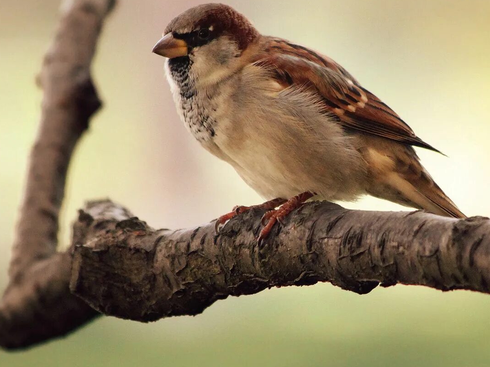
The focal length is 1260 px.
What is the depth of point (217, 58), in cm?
44.5
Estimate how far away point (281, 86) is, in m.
0.441
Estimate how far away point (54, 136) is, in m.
0.435
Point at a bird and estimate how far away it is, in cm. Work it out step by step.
Location: (290, 119)
Opposite edges: (159, 40), (461, 217)
Size in the image = √((461 − 159)² + (217 − 40)²) = 350 px
True size ≈ 12.3 cm
Depth = focal length × true size ÷ size in the image = 1260 × 12.3 ÷ 350 = 44.3 cm
